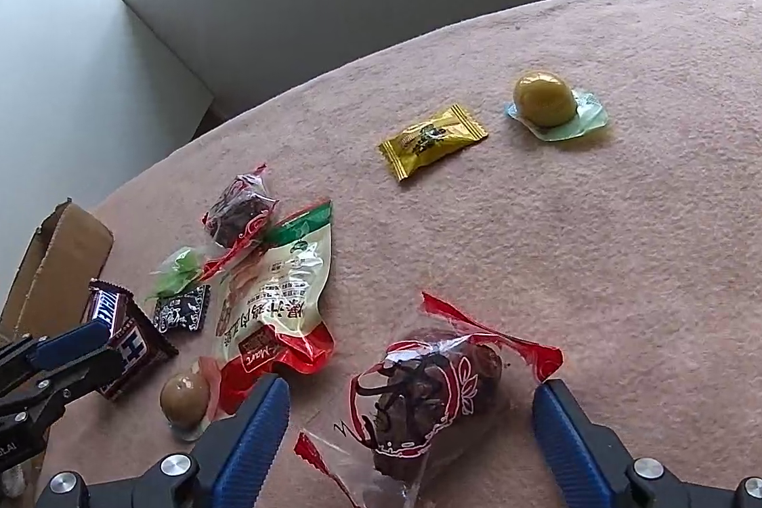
If I add a logo on one half, which half keeps it off the part of the cardboard box seen at 70,245, left or right? Format: JSON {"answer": "right"}
Which way does the yellow packet seen at 428,141 slide in the picture if it's pulled toward the round brown sweet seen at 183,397, right or left? Format: JSON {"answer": "left"}
Sweeping across the image from its right edge, which of the round brown sweet or the yellow packet seen at 428,141 would the gripper draw level with first? Format: JSON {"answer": "the yellow packet"}
